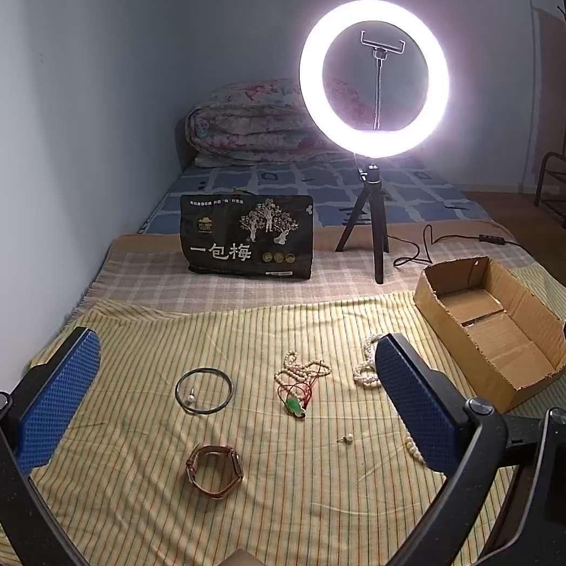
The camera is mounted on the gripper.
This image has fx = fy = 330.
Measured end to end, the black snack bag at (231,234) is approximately 9 inches.
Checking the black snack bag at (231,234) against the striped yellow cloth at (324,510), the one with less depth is the striped yellow cloth.
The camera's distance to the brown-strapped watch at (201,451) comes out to 12 inches.
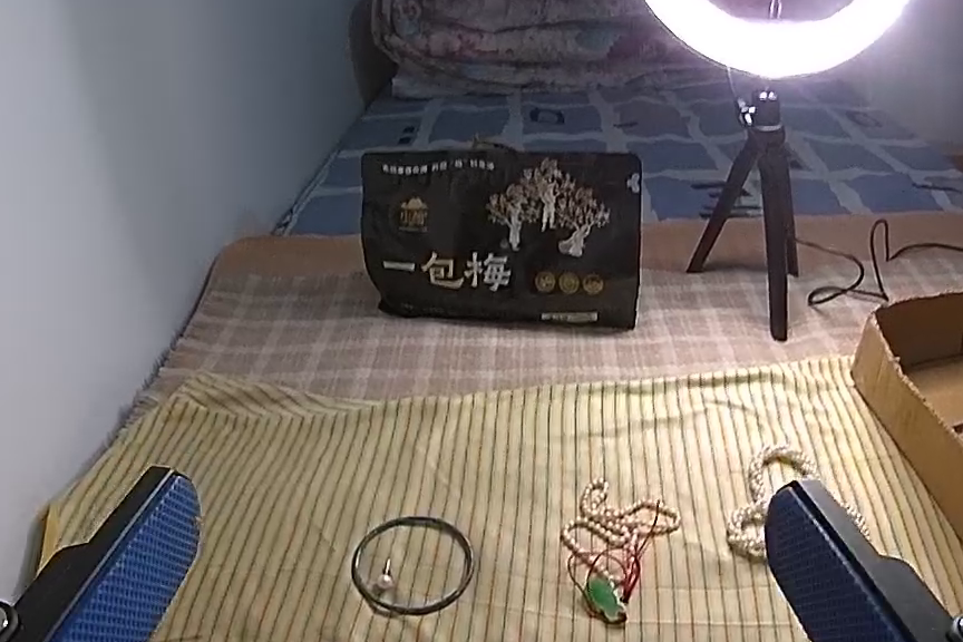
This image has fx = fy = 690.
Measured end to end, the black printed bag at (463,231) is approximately 9 inches.
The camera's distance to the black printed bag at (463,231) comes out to 23 inches.
